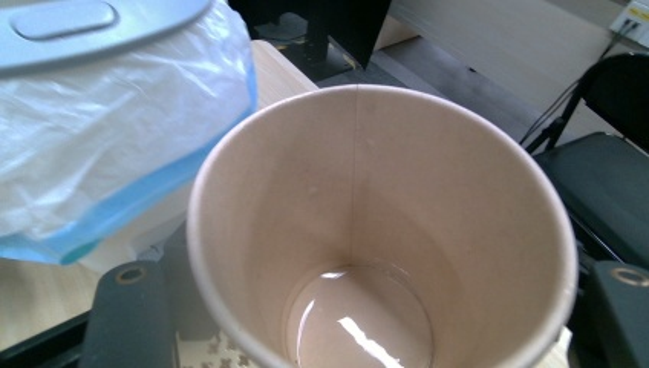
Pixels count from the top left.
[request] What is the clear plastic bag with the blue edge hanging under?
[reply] A grey lid
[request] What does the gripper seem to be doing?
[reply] It seems to be holding or reaching around an open paper container, perhaps to move it.
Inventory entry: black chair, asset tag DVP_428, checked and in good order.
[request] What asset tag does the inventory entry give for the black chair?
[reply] The asset tag for the black chair is DVP_428.
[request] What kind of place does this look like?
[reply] An indoor room, like an office
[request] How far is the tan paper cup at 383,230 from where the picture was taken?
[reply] 14.8 cm
